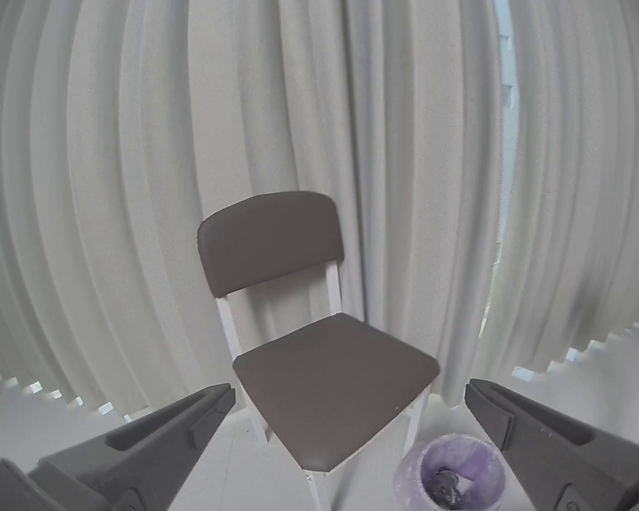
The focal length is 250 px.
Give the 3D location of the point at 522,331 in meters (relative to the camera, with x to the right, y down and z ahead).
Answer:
(0.719, 0.271, 0.708)

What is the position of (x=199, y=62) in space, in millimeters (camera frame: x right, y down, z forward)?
(-328, -509, 542)

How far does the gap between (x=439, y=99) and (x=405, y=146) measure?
0.153 metres

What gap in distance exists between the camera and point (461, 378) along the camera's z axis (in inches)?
30.08

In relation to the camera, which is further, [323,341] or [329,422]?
[323,341]

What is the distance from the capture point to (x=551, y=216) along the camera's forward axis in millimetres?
571

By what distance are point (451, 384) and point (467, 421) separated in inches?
6.57

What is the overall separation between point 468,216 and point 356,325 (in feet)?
1.451

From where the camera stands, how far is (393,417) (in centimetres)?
40.9

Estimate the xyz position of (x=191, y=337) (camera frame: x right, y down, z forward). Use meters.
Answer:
(-0.401, 0.249, 0.722)

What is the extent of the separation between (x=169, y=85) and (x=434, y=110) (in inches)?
27.06

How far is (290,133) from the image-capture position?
675mm

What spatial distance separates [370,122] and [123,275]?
0.825 m

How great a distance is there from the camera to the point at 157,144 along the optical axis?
1.839ft

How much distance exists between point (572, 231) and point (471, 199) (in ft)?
1.772

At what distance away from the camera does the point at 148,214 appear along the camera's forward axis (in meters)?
0.608

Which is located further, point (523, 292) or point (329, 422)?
point (523, 292)

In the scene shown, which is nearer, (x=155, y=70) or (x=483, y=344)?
(x=155, y=70)

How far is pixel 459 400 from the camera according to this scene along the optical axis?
81.1 centimetres

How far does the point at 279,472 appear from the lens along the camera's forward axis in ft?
2.122

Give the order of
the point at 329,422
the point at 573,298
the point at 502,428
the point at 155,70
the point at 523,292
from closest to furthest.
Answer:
the point at 502,428
the point at 329,422
the point at 155,70
the point at 523,292
the point at 573,298

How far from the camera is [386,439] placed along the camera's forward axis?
0.726 meters

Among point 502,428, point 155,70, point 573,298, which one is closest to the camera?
point 502,428
